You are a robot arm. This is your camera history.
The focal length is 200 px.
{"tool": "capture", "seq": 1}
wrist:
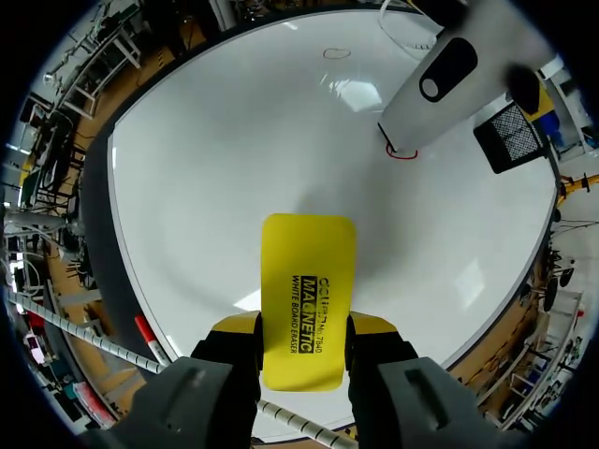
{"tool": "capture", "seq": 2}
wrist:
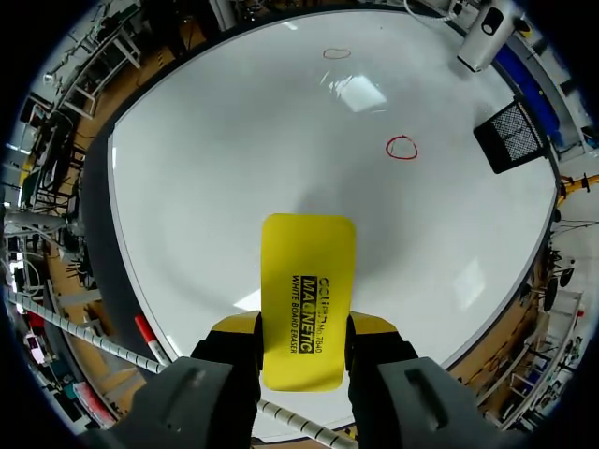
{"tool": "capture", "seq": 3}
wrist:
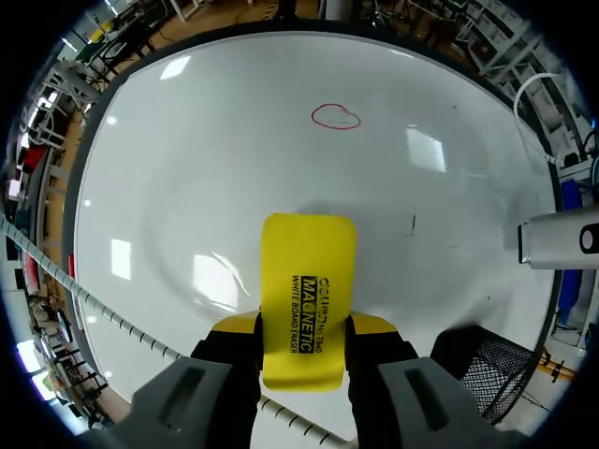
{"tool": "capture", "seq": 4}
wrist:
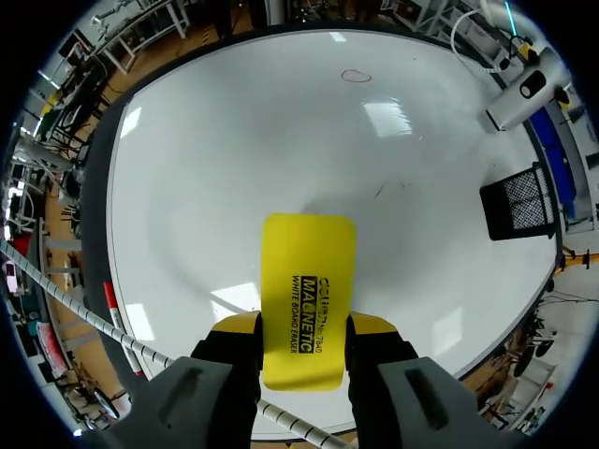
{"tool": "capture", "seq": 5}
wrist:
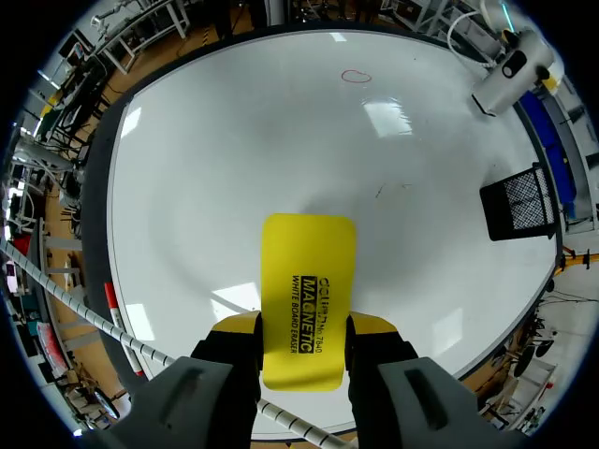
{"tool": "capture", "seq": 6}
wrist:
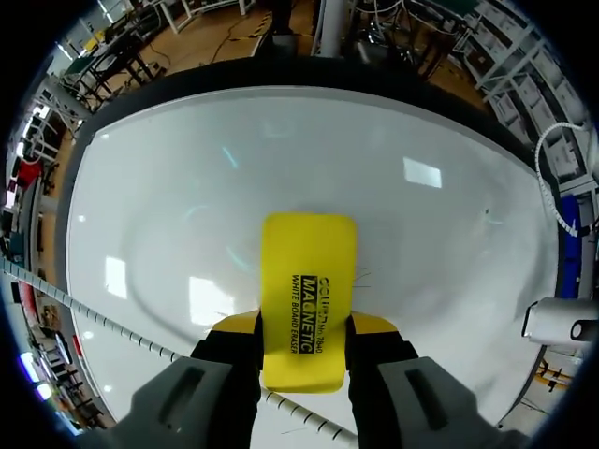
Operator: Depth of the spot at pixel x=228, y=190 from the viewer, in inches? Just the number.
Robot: 5.2
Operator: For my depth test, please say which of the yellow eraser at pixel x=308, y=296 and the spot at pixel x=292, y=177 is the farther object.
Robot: spot at pixel x=292, y=177
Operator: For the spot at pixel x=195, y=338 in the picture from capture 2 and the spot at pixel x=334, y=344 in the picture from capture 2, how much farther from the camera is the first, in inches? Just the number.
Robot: 3.0
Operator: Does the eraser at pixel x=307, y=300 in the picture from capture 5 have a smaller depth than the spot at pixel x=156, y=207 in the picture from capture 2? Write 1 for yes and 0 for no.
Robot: 1
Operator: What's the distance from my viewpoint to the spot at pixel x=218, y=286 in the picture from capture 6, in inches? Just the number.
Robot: 4.9
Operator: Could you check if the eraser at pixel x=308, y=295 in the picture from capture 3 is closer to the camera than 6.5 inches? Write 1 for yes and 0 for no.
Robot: 1
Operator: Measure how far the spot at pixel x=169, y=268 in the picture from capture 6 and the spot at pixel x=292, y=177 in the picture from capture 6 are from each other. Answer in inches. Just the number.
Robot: 4.6
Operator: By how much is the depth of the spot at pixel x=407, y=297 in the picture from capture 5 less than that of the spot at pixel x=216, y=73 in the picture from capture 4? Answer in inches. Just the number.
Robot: 1.4
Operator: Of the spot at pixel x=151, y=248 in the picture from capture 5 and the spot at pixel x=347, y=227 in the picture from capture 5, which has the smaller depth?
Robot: spot at pixel x=347, y=227 in the picture from capture 5
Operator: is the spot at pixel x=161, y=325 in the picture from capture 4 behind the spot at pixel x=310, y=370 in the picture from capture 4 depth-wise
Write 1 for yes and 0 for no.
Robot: 1
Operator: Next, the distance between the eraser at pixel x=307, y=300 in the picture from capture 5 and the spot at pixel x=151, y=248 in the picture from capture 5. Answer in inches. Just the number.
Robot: 7.4
